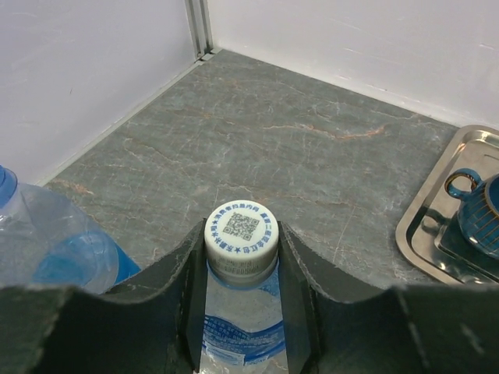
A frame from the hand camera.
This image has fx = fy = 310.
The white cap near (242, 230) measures 0.028 metres across.
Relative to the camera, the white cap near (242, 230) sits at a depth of 0.121 metres.
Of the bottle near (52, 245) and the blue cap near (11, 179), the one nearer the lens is the blue cap.
